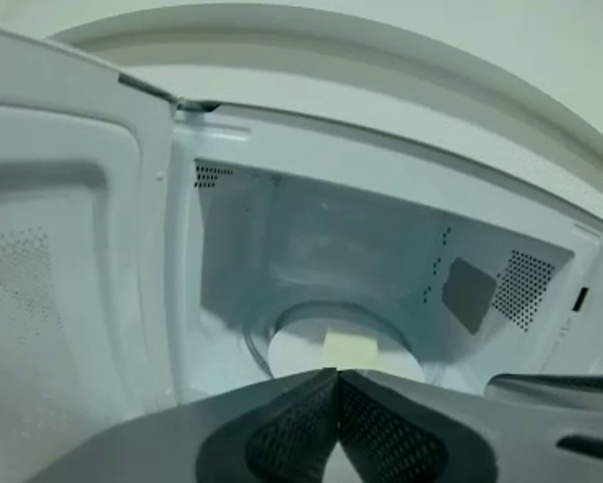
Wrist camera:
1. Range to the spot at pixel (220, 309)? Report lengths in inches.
10.7 in
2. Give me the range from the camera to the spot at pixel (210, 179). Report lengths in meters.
0.170 m
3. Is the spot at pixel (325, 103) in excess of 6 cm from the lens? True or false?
True
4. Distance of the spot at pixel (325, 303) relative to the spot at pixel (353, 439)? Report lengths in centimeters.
28.3 cm
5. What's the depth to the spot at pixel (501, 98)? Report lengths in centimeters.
10.5 cm
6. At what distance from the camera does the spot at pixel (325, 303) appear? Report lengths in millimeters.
371 mm
